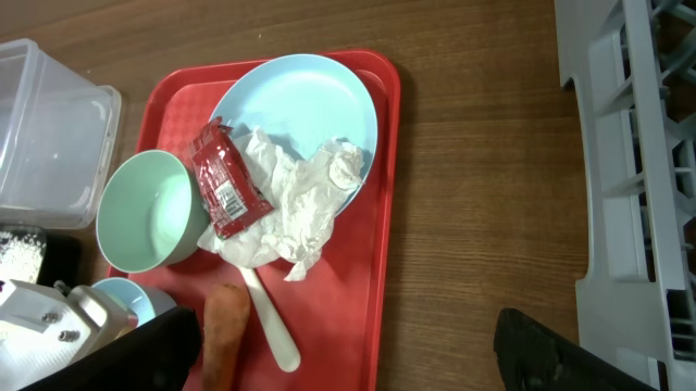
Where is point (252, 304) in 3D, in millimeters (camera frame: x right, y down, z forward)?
(-84, 101, 324)

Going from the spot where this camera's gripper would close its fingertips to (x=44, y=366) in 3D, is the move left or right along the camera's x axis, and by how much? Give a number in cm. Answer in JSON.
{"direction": "left", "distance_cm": 17.5}

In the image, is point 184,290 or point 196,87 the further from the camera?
point 196,87

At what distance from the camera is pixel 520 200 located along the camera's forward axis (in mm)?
276

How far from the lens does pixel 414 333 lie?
27.8 cm

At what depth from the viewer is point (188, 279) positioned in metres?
0.35

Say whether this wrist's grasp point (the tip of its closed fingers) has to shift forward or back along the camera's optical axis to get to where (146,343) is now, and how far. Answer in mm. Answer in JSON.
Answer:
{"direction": "back", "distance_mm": 23}

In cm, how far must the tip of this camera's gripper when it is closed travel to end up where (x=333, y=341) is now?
21.8

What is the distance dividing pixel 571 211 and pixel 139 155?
38.7 cm

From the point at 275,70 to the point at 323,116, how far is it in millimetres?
74

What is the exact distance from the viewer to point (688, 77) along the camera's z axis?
24.6 cm

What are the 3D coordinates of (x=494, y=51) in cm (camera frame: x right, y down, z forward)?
(13.3, -12.7, 31.1)

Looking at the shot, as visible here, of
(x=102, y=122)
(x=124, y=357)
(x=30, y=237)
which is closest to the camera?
(x=124, y=357)

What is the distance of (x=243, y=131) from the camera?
0.37 metres

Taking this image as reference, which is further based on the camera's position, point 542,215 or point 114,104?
point 114,104

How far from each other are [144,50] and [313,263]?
1.275 feet

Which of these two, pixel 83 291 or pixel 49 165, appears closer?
pixel 83 291

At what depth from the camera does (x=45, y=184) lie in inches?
14.70

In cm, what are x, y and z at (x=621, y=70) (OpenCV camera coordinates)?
(16.6, -7.5, 20.9)

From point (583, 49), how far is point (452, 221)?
152 millimetres

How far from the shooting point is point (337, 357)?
0.29m

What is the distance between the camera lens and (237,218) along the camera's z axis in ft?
1.02

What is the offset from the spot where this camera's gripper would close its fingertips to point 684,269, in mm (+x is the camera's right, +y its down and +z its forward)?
(151, -2, 60)

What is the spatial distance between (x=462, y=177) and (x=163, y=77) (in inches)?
14.98

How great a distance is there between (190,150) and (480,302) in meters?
0.29

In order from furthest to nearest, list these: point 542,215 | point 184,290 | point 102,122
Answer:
1. point 102,122
2. point 184,290
3. point 542,215

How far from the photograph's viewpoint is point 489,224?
279 mm
